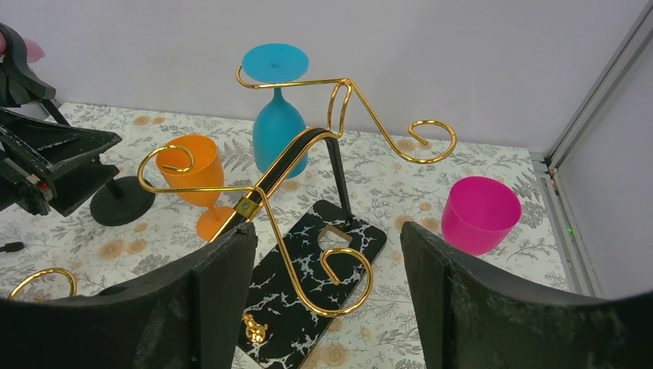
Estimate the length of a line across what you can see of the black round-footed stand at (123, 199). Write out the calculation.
Real size ≈ 9.3 cm
Edge pixels: (100, 223), (139, 184)
Size in pixels = √((139 − 100)² + (223 − 184)²) = 55 px
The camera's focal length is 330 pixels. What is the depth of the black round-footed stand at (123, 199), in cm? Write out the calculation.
Depth = focal length × real size ÷ size in pixels = 330 × 9.3 ÷ 55 = 55.8 cm
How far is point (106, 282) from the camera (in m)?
0.512
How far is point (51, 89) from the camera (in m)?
0.410
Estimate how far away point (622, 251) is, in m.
0.498
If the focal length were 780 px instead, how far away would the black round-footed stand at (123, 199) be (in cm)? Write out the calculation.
Depth = focal length × real size ÷ size in pixels = 780 × 9.3 ÷ 55 = 131.9 cm
